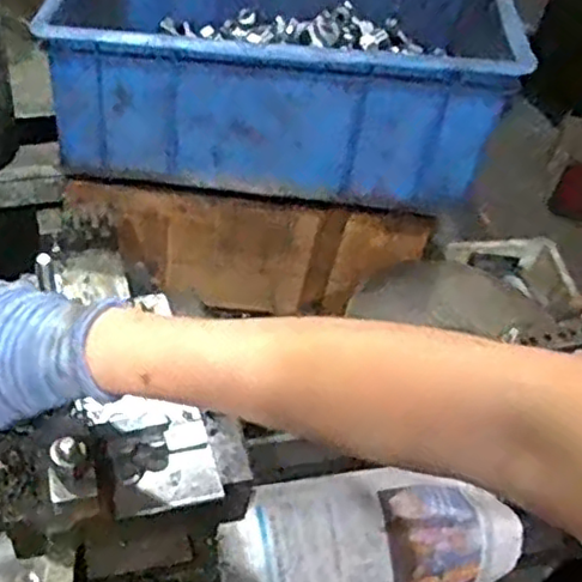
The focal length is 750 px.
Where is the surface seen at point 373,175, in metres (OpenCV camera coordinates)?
(0.068, -0.102, 0.694)

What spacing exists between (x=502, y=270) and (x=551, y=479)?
0.617 meters

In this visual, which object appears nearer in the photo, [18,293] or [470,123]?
[18,293]

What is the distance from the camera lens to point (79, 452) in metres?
0.400

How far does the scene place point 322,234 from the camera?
2.501 feet

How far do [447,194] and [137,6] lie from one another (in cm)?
41.1

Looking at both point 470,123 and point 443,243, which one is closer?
point 470,123

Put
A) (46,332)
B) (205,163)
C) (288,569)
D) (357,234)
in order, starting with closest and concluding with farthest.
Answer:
(46,332), (288,569), (205,163), (357,234)

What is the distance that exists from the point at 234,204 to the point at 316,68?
0.164 meters

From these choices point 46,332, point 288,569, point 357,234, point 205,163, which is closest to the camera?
point 46,332

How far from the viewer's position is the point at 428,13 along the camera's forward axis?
85.3 cm

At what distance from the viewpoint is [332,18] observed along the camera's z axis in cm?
85.4

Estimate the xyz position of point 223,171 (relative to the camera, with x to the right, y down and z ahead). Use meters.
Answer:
(-0.065, -0.108, 0.691)

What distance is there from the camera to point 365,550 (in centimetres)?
64.4

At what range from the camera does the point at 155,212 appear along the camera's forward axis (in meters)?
0.733

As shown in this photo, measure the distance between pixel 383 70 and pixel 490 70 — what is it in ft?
0.258

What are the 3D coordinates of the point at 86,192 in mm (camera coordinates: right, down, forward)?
(-202, -97, 717)

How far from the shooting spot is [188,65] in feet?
2.028

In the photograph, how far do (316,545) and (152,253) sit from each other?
0.334m

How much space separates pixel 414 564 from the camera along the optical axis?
25.68 inches

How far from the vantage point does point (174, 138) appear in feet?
2.199

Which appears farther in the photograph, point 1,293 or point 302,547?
point 302,547

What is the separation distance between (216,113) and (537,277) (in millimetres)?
431
